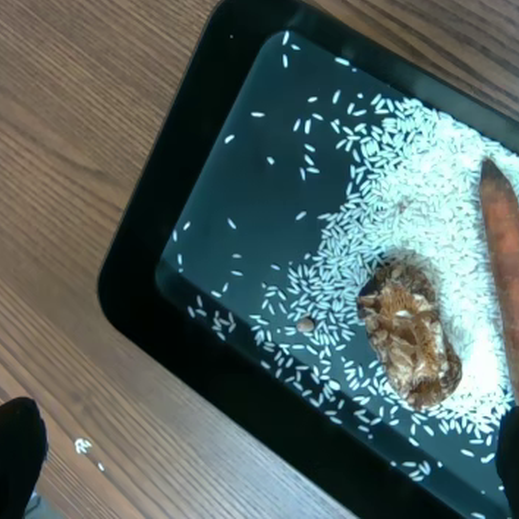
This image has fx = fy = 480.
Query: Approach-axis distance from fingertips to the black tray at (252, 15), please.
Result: 17.4 centimetres or so.
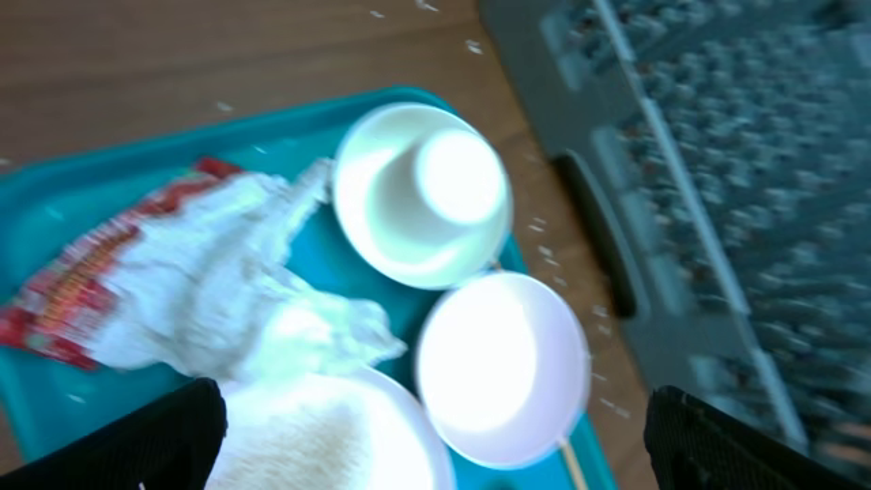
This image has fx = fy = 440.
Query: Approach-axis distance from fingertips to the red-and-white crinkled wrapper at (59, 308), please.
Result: 10.9 centimetres or so.
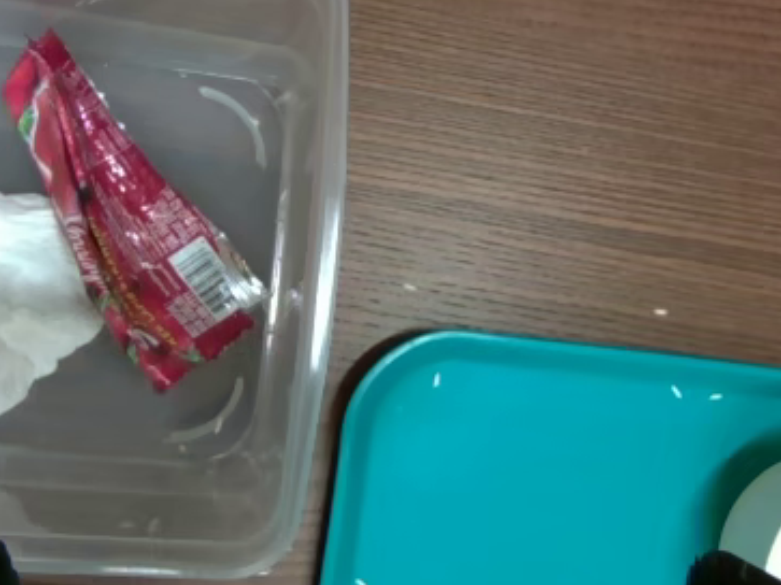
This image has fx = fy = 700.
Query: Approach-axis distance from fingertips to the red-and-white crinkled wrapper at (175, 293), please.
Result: 18.6 centimetres or so.
